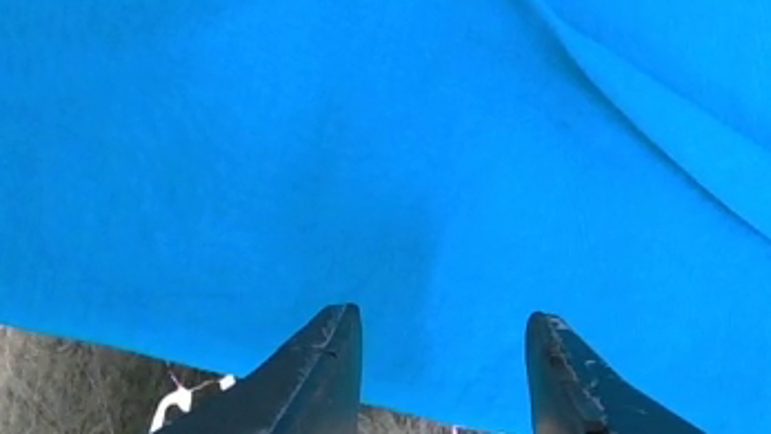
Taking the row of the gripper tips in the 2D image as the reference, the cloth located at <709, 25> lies above it.
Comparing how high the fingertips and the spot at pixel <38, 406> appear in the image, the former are higher.
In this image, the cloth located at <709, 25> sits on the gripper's right.
